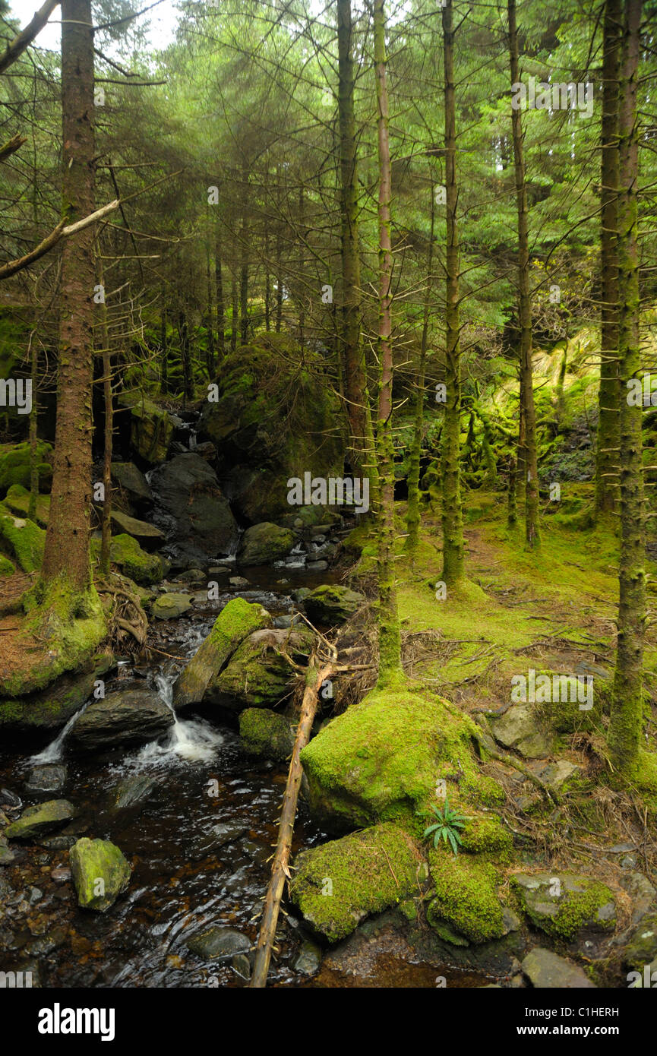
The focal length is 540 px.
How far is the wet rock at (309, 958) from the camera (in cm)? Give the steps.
Edges: (314, 943), (302, 975)
Physical span ~ 23.8 cm
Apparent span = sqrt((314 - 302)**2 + (975 - 943)**2) = 34 px
Depth = focal length * physical span / apparent span = 540 * 23.8 / 34 = 378.0 cm
